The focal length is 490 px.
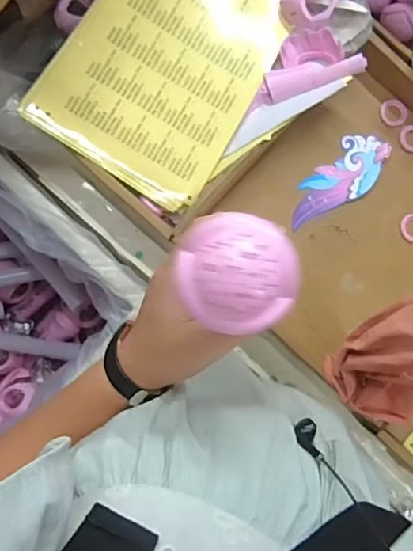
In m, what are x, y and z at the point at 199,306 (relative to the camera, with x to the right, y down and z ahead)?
(-0.003, 0.014, 0.221)

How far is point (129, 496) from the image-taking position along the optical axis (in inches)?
9.49

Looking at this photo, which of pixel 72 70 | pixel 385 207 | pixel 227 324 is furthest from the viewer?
pixel 385 207

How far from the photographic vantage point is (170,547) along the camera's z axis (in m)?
0.22

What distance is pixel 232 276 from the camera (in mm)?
213

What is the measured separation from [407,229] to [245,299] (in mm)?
512

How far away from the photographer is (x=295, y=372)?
0.64 meters

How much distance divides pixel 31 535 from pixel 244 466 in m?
0.13

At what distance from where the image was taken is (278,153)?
664mm

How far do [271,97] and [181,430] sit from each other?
473 millimetres

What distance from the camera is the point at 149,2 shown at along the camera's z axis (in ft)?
1.99

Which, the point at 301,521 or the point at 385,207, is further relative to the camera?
the point at 385,207

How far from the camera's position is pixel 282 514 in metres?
0.26

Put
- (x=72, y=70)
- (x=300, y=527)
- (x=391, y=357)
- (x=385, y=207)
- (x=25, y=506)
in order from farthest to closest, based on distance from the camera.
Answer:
1. (x=385, y=207)
2. (x=72, y=70)
3. (x=391, y=357)
4. (x=300, y=527)
5. (x=25, y=506)

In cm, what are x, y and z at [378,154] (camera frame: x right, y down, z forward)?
(23.4, -16.4, 65.7)

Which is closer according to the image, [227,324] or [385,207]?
[227,324]

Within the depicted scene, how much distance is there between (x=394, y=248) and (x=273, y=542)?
19.48 inches

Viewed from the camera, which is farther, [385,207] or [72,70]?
[385,207]

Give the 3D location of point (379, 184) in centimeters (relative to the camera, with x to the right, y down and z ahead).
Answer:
(23.7, -12.5, 66.2)

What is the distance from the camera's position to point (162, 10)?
611mm

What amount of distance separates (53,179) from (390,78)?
0.47 meters

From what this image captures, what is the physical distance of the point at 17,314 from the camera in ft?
2.98

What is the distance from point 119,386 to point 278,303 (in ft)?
0.45
